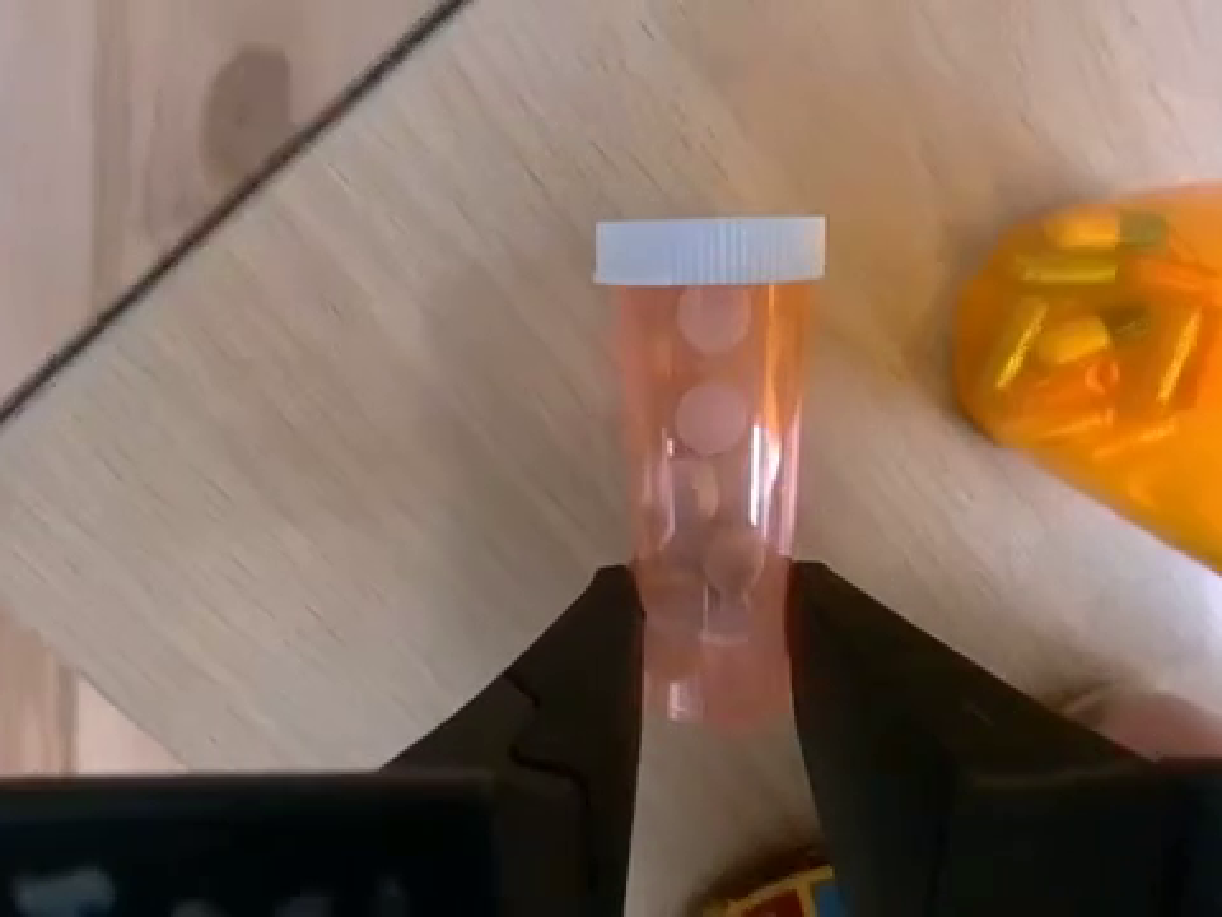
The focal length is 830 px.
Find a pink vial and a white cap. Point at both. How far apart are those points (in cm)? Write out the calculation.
Pink vial: at (714, 454), depth ≈ 10.7 cm
White cap: at (724, 250), depth ≈ 9.6 cm
Difference in the image plane ≈ 2.4 cm
Depth difference = 10.7 − 9.6 = 1.1 cm
Total distance = √(difference in the image plane² + depth difference²) = √(2.4² + 1.1²) = 2.6 cm
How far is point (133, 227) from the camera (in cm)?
16.5
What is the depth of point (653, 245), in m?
0.10
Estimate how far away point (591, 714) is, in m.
0.07
